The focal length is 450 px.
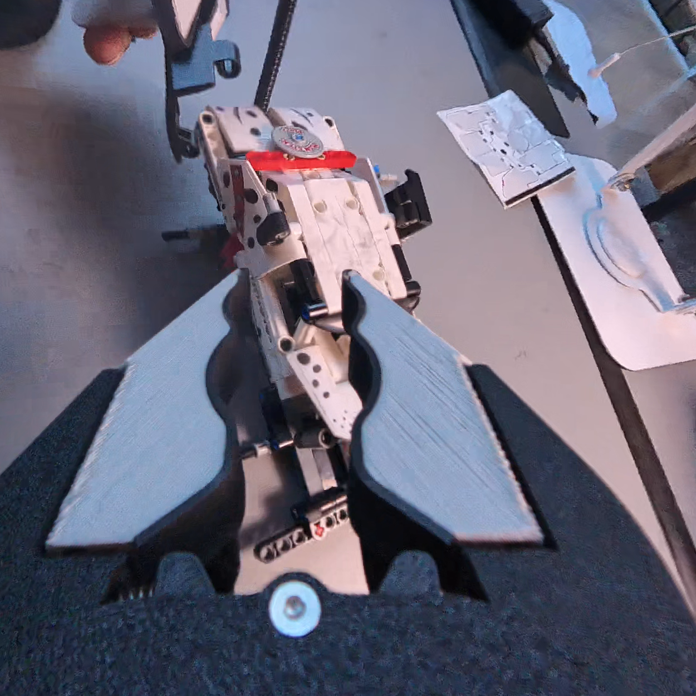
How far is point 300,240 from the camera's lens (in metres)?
0.169

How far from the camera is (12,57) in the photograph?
0.215 meters

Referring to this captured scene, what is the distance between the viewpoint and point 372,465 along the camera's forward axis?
0.249 ft

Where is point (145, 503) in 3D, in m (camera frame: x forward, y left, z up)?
(0.066, 0.031, -0.023)

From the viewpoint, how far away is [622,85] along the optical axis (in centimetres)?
267.6

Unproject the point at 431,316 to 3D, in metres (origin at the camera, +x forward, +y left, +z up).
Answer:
(0.310, -0.053, 0.023)

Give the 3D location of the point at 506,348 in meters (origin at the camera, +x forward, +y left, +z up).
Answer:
(0.338, -0.110, 0.001)

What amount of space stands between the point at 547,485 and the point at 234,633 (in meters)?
0.051

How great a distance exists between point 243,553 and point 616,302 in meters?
0.383

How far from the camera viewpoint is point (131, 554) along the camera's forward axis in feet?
0.199

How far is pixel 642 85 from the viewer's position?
9.289ft

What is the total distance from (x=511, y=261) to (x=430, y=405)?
319 millimetres

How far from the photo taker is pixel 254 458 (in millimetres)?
217

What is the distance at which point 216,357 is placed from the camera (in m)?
0.095

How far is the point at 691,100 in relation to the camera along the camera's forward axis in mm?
3188
